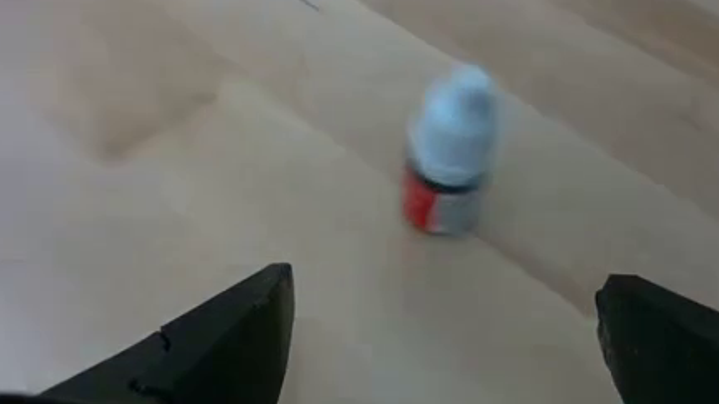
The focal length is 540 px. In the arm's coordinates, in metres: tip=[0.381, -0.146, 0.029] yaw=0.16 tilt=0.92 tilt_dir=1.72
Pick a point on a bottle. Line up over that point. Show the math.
Bottle: pixel (449, 153)
Going straight down, the gripper lands at: (446, 319)
Gap right in the image ≈ -0.002 m
Gap up in the image ≈ 0.020 m
Image right, in the arm's axes = (cos(yaw), sin(yaw)) = (cos(0.16), sin(0.16)) = (0.987, 0.159)
Image up, in the arm's axes = (-sin(yaw), cos(yaw)) = (-0.159, 0.987)
Move = gap right × image right + gap up × image up = -0.002 × (0.987, 0.159) + 0.020 × (-0.159, 0.987) = (-0.005, 0.019) m
Goal = tip + move = (0.381, -0.146) + (-0.005, 0.019) = (0.376, -0.127) m
Distance to move = √((-0.005)² + 0.019²) = 0.01965 m
Already lined up (within 0.02 m)? 0.01965 < 0.02, so yes
